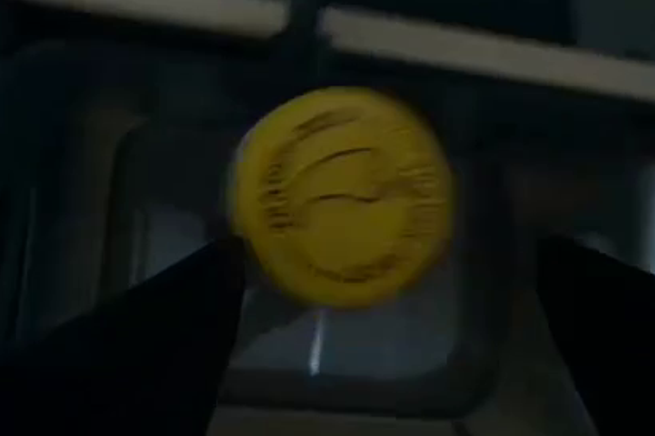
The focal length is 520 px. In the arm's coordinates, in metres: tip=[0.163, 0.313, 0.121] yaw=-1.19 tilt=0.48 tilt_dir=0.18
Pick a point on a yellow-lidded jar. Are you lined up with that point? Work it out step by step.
Yellow-lidded jar: at (344, 194)
Where the gripper would land: (388, 261)
Offset right in the image ≈ -0.010 m
Offset up in the image ≈ 0.015 m
Image right, in the arm's axes = (cos(yaw), sin(yaw)) = (cos(-1.19), sin(-1.19)) = (0.372, -0.928)
Image up, in the arm's axes = (-sin(yaw), cos(yaw)) = (0.928, 0.372)
Move = offset right × image right + offset up × image up = -0.010 × (0.372, -0.928) + 0.015 × (0.928, 0.372) = (0.010, 0.015) m
Goal = tip + move = (0.163, 0.313) + (0.010, 0.015) = (0.173, 0.328) m
Distance to move = √(0.010² + 0.015²) = 0.018 m
Lined up (within 0.02 m)? 0.018 < 0.02, so yes
